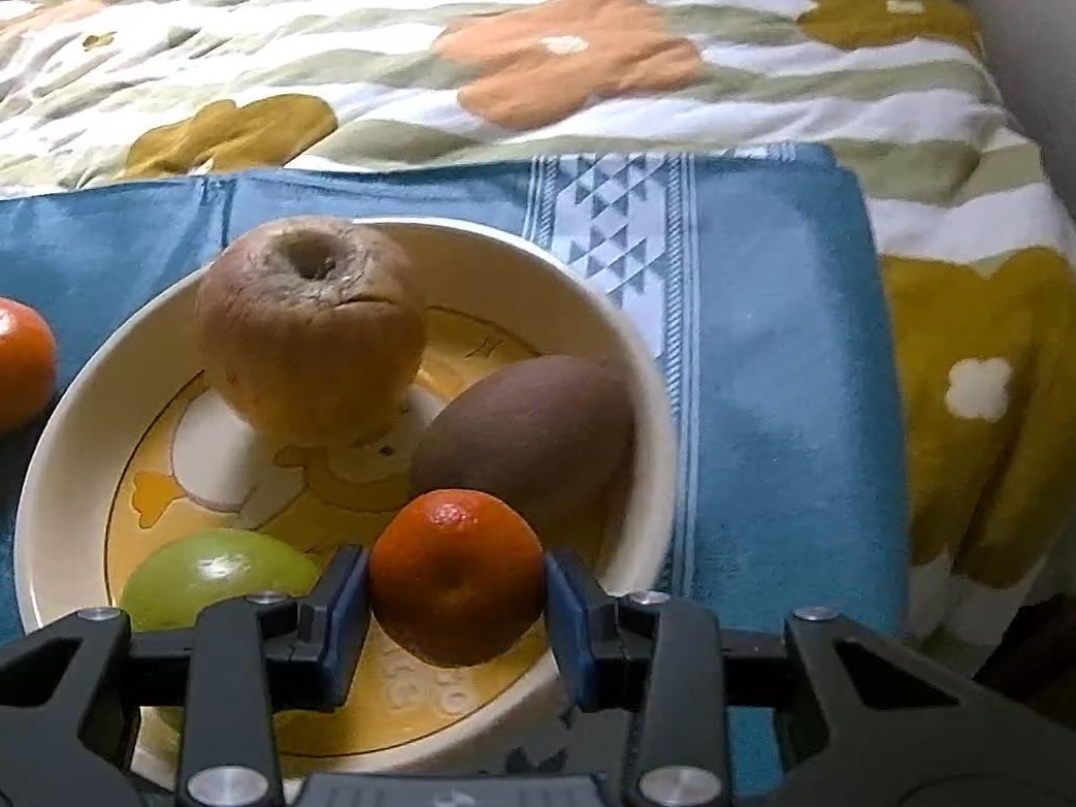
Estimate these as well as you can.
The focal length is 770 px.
Would a person facing the camera need to reach to their right to get the brown apple? -> yes
If I flick the brown apple sideways toward whichever left-or-right border of the image is farthest, does it go right or left? -> right
Which item needs a wide doorway for the arm to carry it through, the mandarin @ column 457, row 573 or the brown apple? -> the brown apple
Is the claim 'the brown apple is nearer the camera than the mandarin @ column 457, row 573' true? -> no
Comparing the brown apple with the mandarin @ column 457, row 573, is it an error to call the brown apple the larger one? -> no
